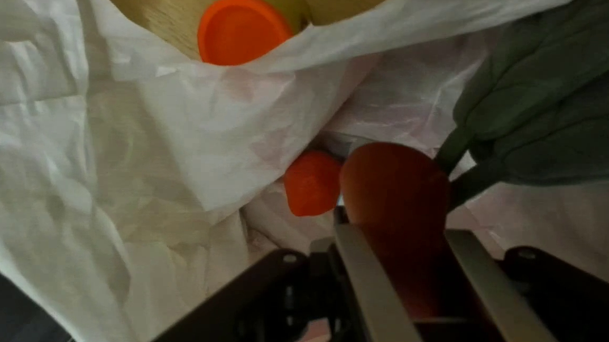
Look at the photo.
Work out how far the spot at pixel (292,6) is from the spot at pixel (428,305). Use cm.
17.3
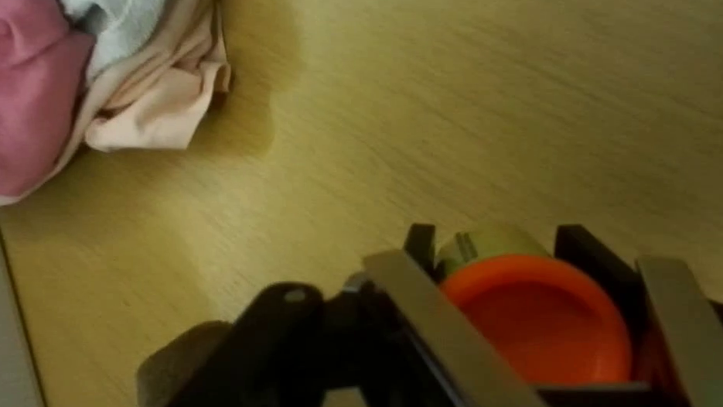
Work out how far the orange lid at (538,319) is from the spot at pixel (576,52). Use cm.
12.8
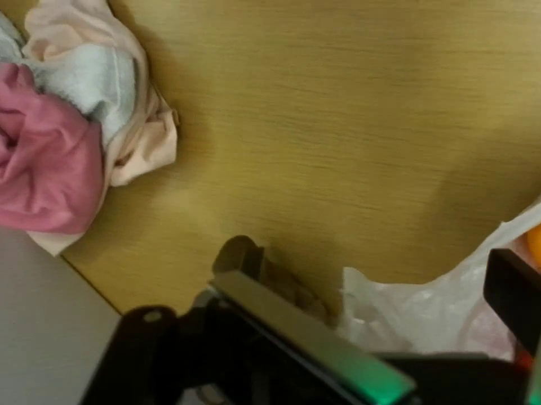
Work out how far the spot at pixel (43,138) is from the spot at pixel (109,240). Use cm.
14.4
